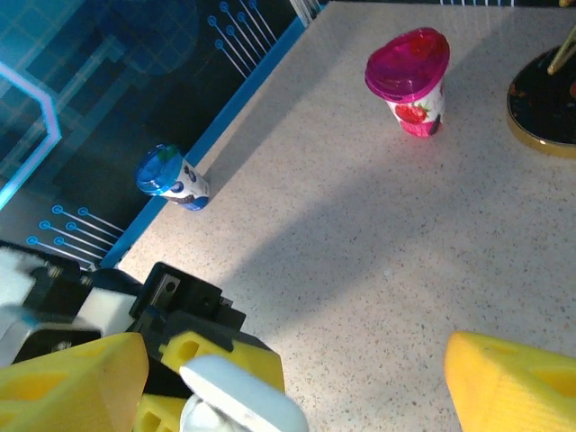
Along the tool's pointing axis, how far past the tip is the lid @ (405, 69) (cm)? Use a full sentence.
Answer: Measured along the approach axis, the fingertips are short of the lid @ (405, 69) by 36.1 centimetres.
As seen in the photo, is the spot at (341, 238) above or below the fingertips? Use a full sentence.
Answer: In the photo, the spot at (341, 238) is above the fingertips.
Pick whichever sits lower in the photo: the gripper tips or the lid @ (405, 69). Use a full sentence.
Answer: In the photo, the gripper tips appear lower than the lid @ (405, 69).
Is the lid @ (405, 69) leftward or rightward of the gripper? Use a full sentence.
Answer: For alignment with the lid @ (405, 69), the direction of travel is right.
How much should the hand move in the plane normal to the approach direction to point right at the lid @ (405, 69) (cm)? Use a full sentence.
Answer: Aligning the claw with the lid @ (405, 69) in gripper coordinates takes 12.8 centimetres to the right and 4.9 centimetres up.
